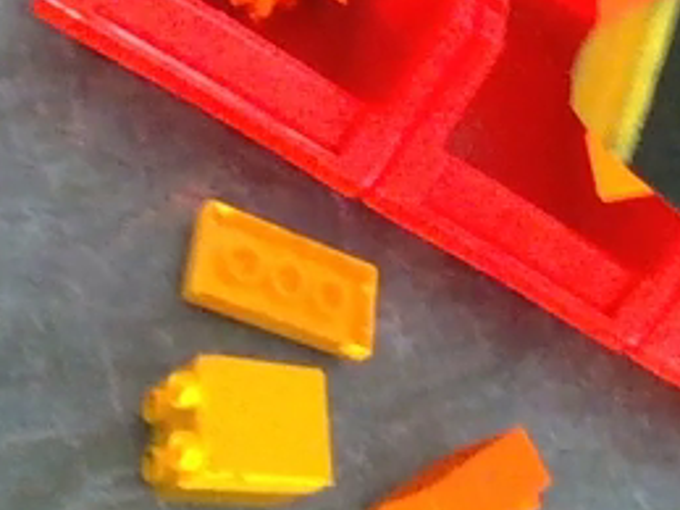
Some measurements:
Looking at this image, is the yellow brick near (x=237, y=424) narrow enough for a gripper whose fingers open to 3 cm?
No
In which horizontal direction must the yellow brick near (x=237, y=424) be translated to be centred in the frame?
right
